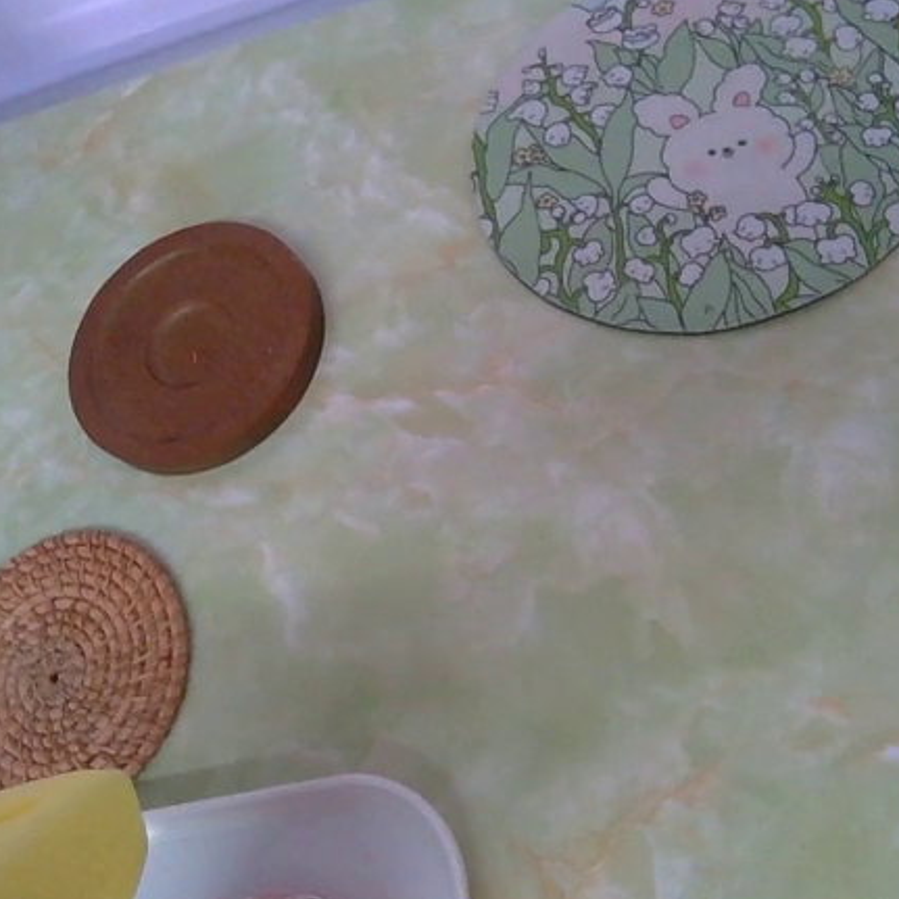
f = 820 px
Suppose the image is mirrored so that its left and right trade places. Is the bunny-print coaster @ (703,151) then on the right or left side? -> Left.
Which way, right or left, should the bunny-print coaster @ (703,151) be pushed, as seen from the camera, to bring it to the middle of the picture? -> Left.
